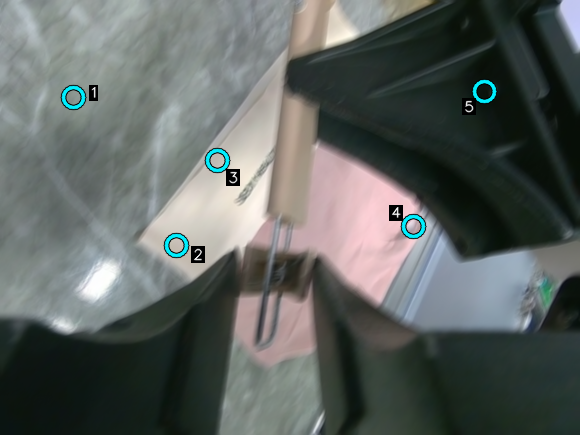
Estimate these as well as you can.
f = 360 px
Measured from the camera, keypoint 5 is 14.1 centimetres away.
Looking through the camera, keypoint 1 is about 21.2 centimetres away.
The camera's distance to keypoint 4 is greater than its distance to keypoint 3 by 18.8 centimetres.
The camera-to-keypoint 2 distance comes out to 25.8 centimetres.
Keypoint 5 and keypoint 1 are 22.1 centimetres apart.
